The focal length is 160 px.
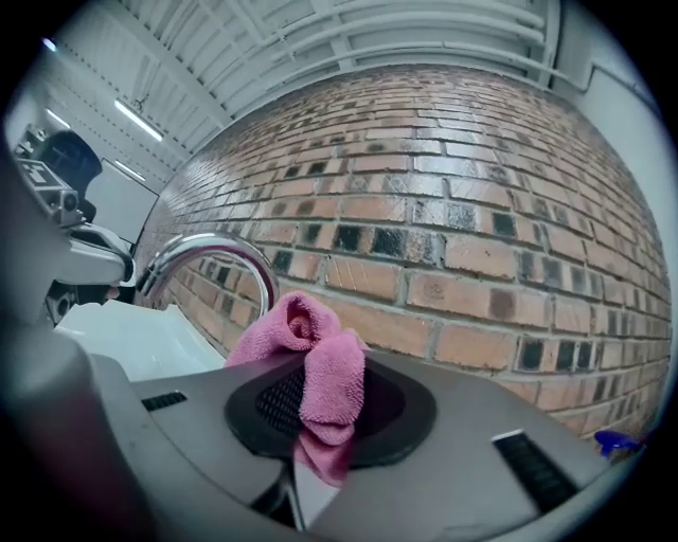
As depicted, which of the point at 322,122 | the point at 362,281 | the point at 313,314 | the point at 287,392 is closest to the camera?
the point at 287,392

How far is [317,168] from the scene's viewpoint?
34.9 centimetres

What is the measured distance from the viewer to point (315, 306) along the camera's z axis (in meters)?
0.099

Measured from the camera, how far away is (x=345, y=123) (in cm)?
38.8

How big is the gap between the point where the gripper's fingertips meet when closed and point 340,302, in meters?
0.128

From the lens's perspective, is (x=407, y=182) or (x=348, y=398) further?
(x=407, y=182)

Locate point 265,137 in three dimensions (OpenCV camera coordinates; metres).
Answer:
(-0.313, -0.599, 0.572)

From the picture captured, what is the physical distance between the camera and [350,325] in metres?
0.219

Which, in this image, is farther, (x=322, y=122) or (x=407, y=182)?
(x=322, y=122)

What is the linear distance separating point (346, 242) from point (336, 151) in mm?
267

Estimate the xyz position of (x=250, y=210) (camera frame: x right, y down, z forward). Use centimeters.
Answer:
(-22.8, -15.9, 39.3)

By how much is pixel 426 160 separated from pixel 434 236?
0.579 ft

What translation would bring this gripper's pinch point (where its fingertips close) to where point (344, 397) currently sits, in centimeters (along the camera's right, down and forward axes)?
(1.3, 2.0, -3.1)

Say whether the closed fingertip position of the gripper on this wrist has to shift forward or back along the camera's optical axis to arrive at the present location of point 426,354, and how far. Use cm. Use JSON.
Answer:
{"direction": "forward", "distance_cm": 6.6}

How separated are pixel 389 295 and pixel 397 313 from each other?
0.027 metres

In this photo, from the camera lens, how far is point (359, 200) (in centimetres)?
27.7

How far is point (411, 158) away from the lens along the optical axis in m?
0.268

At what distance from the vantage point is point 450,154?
0.241 metres

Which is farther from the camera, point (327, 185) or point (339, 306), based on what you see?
point (327, 185)

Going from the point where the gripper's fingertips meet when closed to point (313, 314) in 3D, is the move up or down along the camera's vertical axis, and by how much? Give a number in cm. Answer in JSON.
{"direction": "up", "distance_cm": 2.4}

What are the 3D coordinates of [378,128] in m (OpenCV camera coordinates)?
(0.117, -0.368, 0.332)

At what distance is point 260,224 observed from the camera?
0.355 meters

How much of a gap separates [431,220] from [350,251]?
5.47 inches

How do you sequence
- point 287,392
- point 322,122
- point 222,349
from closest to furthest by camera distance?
point 287,392
point 222,349
point 322,122

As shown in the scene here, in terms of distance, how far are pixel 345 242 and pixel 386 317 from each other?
0.432 ft

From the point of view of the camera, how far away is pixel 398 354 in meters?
0.185

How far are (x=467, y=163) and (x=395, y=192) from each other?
170 mm
